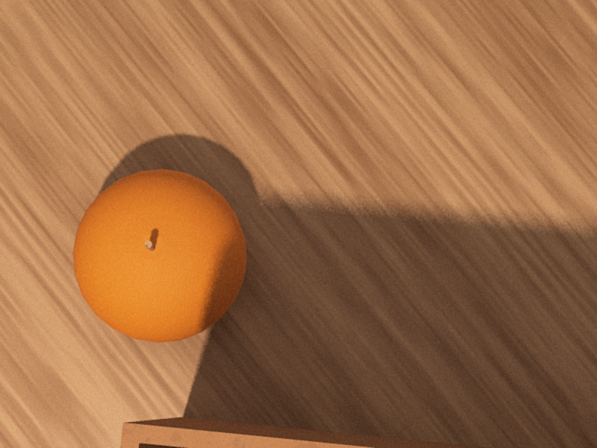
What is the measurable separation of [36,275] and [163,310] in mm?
74

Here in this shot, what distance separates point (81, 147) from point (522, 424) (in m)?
0.194

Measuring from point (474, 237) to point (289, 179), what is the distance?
0.073m

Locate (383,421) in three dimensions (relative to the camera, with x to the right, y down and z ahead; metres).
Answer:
(0.032, 0.073, 0.544)

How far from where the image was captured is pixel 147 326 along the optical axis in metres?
0.505

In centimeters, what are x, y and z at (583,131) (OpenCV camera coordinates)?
(10.7, -3.5, 55.6)

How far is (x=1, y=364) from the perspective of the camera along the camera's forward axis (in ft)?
1.797

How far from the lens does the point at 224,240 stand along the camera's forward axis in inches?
19.90

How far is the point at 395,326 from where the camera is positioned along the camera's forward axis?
54.8cm

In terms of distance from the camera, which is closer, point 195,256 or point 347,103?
point 195,256

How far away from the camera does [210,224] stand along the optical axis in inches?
19.81

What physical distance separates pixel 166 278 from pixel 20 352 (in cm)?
8.4

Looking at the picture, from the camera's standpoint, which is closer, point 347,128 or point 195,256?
point 195,256

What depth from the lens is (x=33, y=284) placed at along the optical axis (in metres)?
0.551

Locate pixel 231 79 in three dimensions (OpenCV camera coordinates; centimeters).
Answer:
(-2.5, -5.5, 56.0)

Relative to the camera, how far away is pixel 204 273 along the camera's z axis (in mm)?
500

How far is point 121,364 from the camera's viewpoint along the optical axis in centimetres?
54.7

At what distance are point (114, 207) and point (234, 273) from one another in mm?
47

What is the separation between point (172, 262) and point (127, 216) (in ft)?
0.073

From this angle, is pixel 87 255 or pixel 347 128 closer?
pixel 87 255

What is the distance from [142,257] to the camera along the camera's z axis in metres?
0.495
